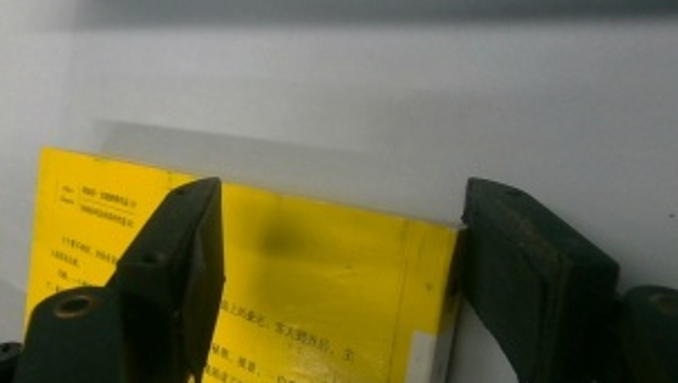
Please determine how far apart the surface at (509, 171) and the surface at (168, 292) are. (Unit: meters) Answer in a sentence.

The direct distance between the surface at (509, 171) and the surface at (168, 292) works out to 0.075 meters.

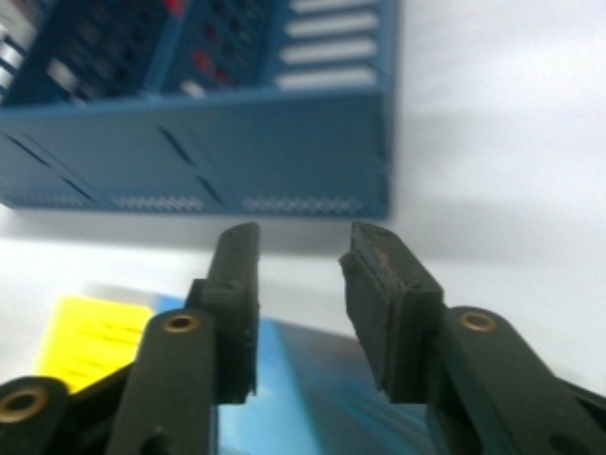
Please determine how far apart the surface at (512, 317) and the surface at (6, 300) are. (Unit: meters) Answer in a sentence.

The direct distance between the surface at (512, 317) and the surface at (6, 300) works out to 0.272 meters.

